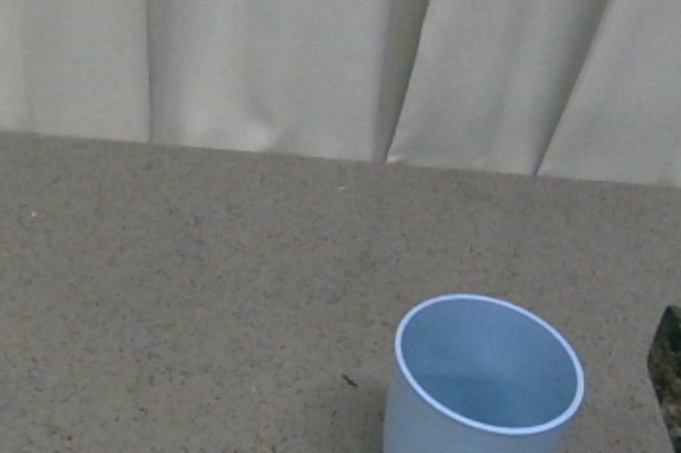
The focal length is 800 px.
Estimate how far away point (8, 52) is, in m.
0.634
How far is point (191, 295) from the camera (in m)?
0.508
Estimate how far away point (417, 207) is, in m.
0.604
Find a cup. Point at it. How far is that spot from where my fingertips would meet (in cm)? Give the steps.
Where the fingertips would meet: pixel (310, 351), depth ~ 10.2 cm
Cup: pixel (487, 390), depth ~ 38.8 cm
Forward = object depth - fingertip depth = 38.8 - 10.2 = 28.6 cm
Right of the fingertips ~ 11.2 cm
Down from the fingertips ~ 8.0 cm
Total distance = sqrt(forward**2 + right**2 + down**2) = sqrt(28.6**2 + 11.2**2 + 8.0**2) = 31.7 cm
